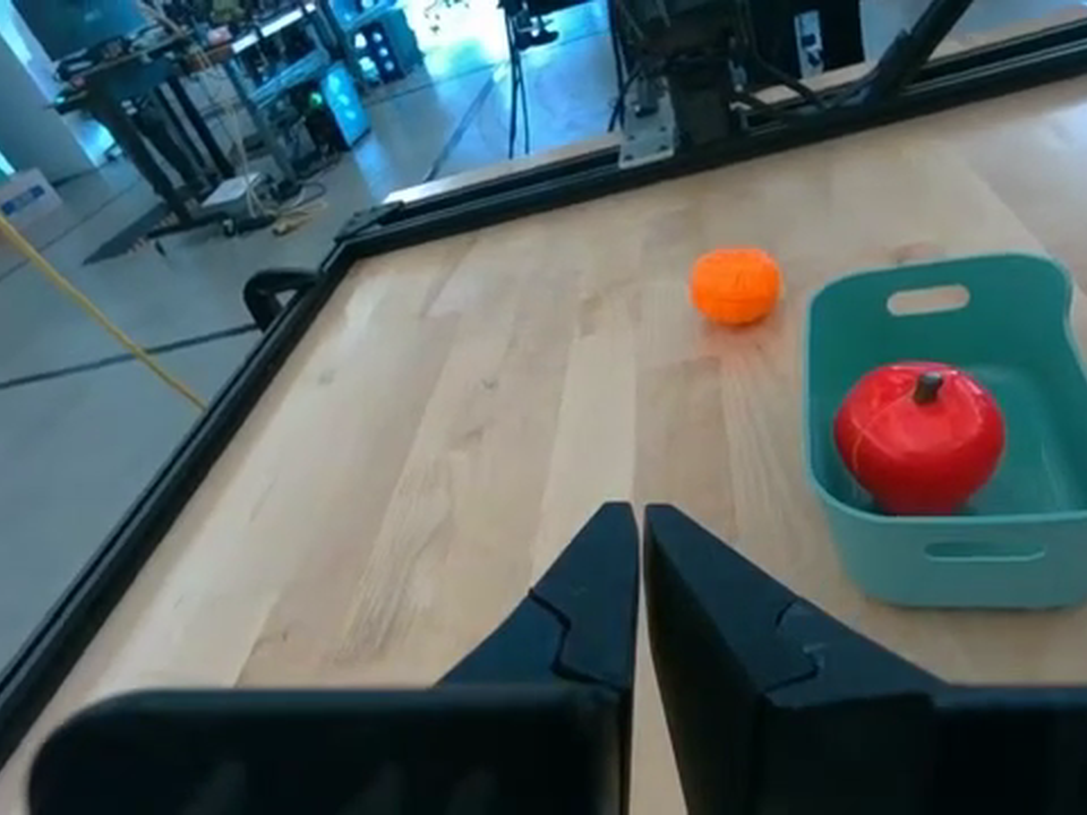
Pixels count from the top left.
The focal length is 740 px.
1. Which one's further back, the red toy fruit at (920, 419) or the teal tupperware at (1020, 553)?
the red toy fruit
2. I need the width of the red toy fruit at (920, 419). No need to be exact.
~0.06 m
